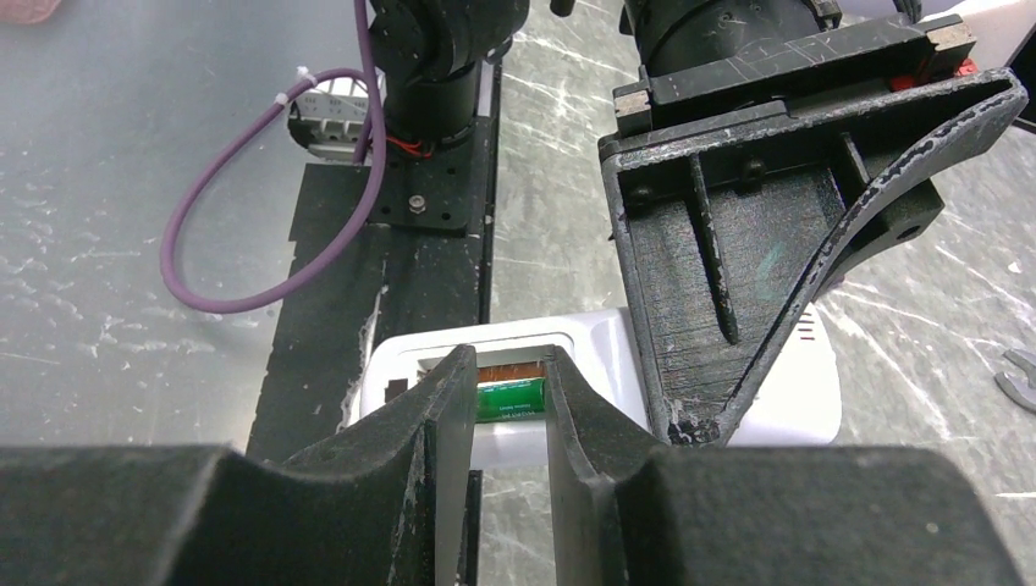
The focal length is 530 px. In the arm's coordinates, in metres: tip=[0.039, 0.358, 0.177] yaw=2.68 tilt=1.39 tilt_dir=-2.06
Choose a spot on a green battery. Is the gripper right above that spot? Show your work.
Green battery: at (508, 399)
Where the gripper would land: (503, 371)
Offset right in the image ≈ 0.003 m
Offset up in the image ≈ -0.010 m
Image right, in the arm's axes = (cos(yaw), sin(yaw)) = (cos(2.68), sin(2.68)) = (-0.895, 0.445)
Image up, in the arm's axes = (-sin(yaw), cos(yaw)) = (-0.445, -0.895)
Move = offset right * image right + offset up * image up = 0.003 * (-0.895, 0.445) + (-0.010) * (-0.445, -0.895) = (0.002, 0.010) m
Goal = tip + move = (0.039, 0.358) + (0.002, 0.010) = (0.041, 0.368) m
Distance to move = sqrt(0.002^2 + 0.010^2) = 0.010 m
Lined up (within 0.02 m)? 0.010 < 0.02, so yes
